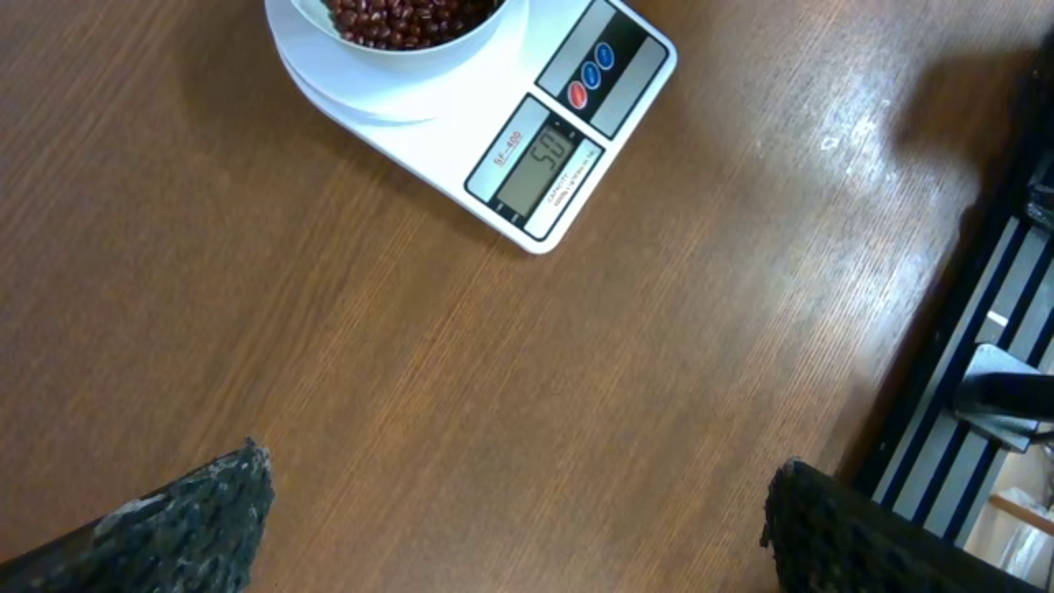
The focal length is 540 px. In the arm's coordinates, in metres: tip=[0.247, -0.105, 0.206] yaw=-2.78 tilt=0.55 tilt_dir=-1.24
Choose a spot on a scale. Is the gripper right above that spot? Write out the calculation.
Scale: pixel (575, 114)
Where the gripper would land: (518, 389)
Error right in the image: about 0.031 m
Error up in the image: about 0.159 m
Image right, in the arm's axes = (cos(yaw), sin(yaw)) = (cos(-2.78), sin(-2.78)) = (-0.935, -0.354)
Image up, in the arm's axes = (-sin(yaw), cos(yaw)) = (0.354, -0.935)
Move = error right * image right + error up * image up = 0.031 * (-0.935, -0.354) + 0.159 * (0.354, -0.935) = (0.027, -0.160) m
New position = tip + move = (0.247, -0.105) + (0.027, -0.160) = (0.274, -0.265) m
Distance to move = sqrt(0.027^2 + (-0.160)^2) = 0.162 m
Lined up (within 0.02 m)? 0.162 >= 0.02, so no
